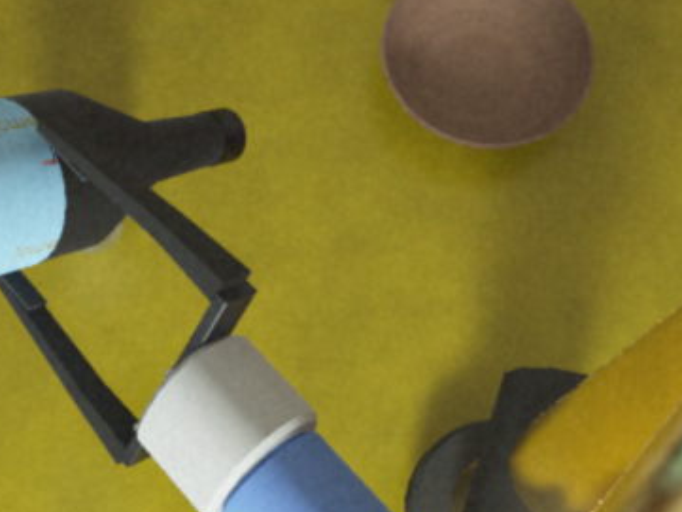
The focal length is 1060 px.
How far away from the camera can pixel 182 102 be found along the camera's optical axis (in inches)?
33.26

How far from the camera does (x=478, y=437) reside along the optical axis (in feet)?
2.437

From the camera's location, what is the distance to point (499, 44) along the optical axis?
2.916 feet

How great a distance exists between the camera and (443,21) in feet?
2.907

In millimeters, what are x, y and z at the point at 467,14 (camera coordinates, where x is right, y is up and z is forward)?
(100, 196, 891)

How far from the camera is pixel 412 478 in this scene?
2.425 feet

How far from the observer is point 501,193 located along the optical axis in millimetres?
848

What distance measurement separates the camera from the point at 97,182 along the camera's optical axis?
0.419 metres

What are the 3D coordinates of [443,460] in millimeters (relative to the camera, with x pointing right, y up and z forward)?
(69, -140, 734)

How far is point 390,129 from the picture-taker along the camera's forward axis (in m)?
0.856

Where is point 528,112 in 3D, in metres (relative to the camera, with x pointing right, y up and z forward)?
(0.145, 0.112, 0.865)

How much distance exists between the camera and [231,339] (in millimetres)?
410
